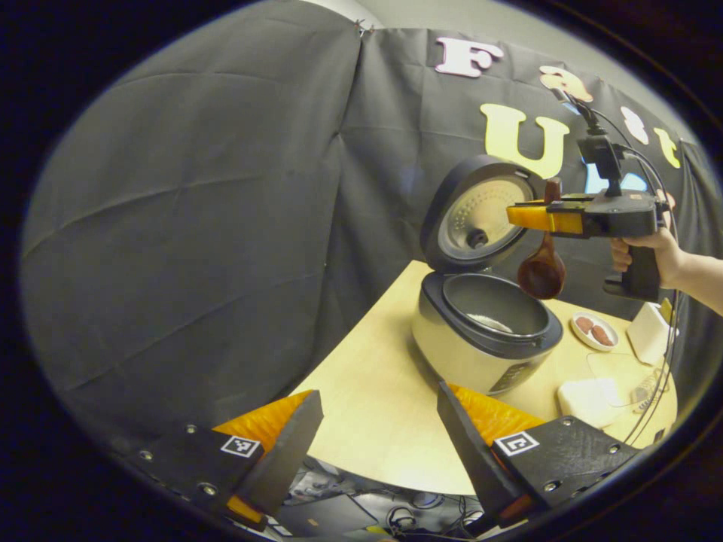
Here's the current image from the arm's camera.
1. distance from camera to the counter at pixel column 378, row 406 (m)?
about 0.354 meters
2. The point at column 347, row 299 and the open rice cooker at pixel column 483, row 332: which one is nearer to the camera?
the open rice cooker at pixel column 483, row 332
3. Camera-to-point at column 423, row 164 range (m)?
about 0.816 meters
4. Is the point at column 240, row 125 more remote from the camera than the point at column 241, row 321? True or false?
false
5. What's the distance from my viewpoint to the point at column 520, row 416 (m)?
about 0.076 meters
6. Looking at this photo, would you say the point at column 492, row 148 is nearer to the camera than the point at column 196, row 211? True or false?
false
